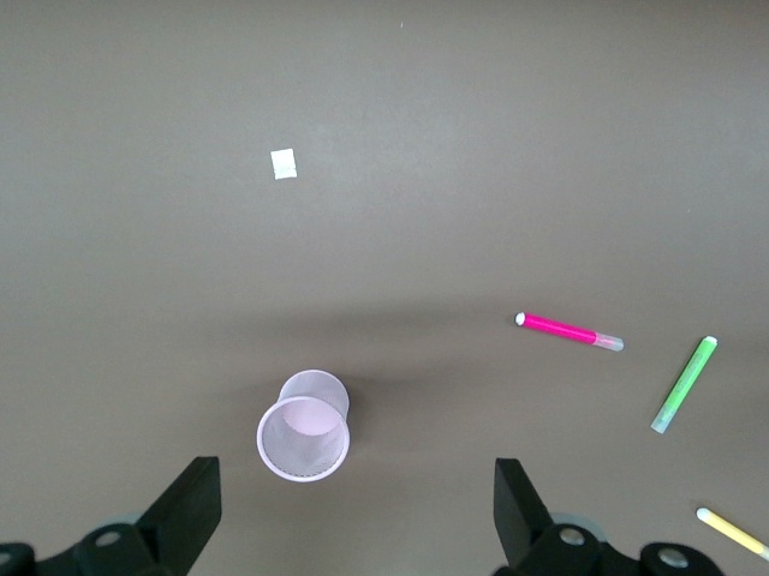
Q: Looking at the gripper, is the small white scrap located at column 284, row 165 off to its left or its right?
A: left
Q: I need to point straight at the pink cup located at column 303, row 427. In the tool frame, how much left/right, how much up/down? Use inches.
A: 3.5 to the left; 5.0 down
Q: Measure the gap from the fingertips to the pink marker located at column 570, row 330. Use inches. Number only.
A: 17.1
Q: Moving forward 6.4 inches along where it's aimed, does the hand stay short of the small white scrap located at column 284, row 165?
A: Yes
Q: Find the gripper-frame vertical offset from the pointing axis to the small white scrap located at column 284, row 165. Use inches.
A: 6.7 up
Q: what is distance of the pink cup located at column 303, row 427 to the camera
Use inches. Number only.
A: 21.2
